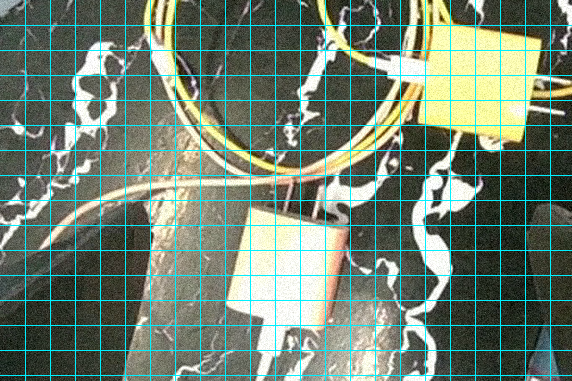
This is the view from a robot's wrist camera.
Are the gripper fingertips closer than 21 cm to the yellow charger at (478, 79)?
yes
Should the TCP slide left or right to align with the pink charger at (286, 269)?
left
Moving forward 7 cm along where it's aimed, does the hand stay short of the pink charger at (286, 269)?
no
